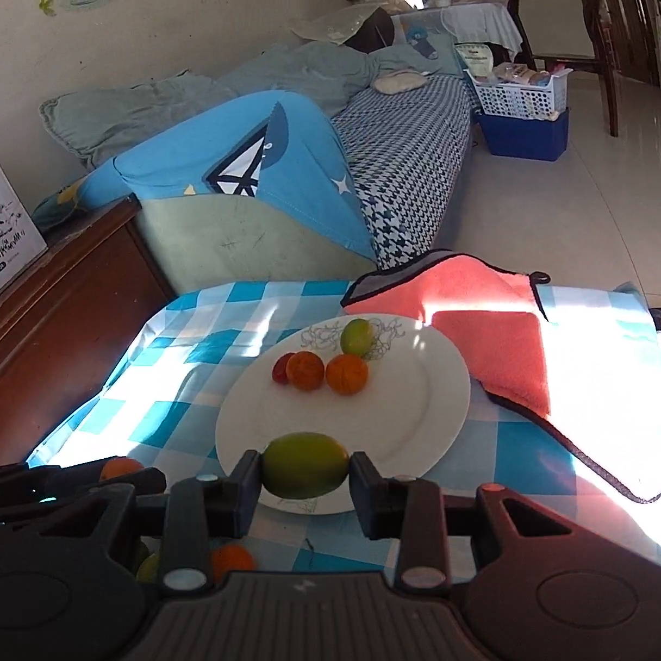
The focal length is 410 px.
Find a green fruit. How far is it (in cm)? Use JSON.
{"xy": [304, 465], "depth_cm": 13.5}
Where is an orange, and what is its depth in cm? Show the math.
Location: (346, 371)
Endpoints: (325, 374), (368, 374)
Size in the image = 368 - 325 = 43 px
True size: about 3.4 cm
Depth = focal length * true size / size in the image = 410 * 3.4 / 43 = 32.4 cm
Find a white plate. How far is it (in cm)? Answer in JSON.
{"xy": [406, 416], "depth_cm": 28.7}
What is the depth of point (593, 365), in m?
0.258
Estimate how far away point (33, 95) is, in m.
0.619
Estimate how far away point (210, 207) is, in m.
0.475
